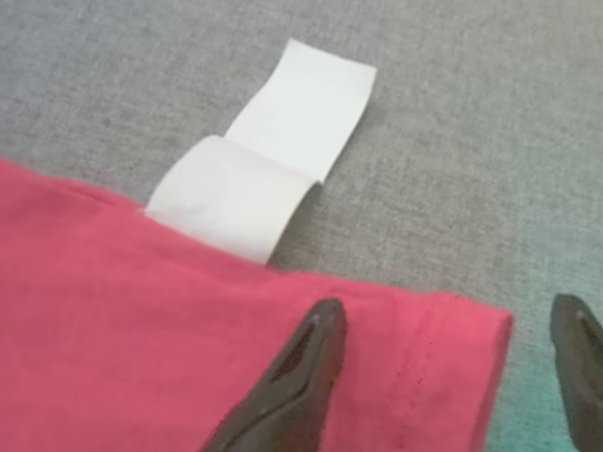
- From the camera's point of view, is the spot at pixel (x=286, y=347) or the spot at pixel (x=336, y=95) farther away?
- the spot at pixel (x=336, y=95)
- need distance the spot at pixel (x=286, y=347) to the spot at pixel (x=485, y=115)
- about 8.8 cm
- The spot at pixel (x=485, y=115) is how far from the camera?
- about 13.9 cm
